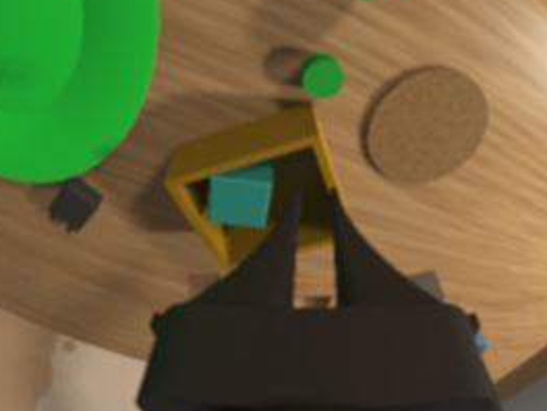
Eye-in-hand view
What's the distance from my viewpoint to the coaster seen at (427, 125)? 23.8 centimeters
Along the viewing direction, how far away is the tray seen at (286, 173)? 26.5 centimeters
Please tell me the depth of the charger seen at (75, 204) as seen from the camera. 26.8 centimeters
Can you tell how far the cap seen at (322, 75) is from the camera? 20.4 centimeters
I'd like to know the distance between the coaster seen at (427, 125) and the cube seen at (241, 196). 13.7 centimeters
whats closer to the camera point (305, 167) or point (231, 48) Point (231, 48)
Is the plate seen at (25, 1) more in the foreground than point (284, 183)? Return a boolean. True
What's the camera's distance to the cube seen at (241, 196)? 22.9 centimeters
